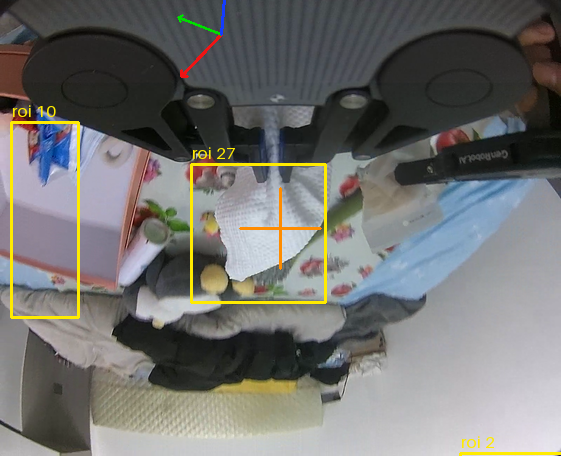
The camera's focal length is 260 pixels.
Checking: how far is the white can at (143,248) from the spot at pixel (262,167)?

377 mm

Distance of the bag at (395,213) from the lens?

211 mm

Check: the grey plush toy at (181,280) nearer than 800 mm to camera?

Yes

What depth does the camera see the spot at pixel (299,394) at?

1774 mm

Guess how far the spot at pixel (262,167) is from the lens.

122 mm

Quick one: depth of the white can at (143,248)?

417 mm

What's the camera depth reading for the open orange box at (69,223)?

382 mm

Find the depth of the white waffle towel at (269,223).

168 mm

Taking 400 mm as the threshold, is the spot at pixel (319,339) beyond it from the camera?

Yes

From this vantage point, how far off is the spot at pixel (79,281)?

576 mm

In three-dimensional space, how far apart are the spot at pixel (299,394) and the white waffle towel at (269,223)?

2037 mm

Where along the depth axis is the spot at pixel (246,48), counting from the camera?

44 mm

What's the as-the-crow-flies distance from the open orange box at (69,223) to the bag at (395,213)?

529 mm

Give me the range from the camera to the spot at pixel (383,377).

1663 mm

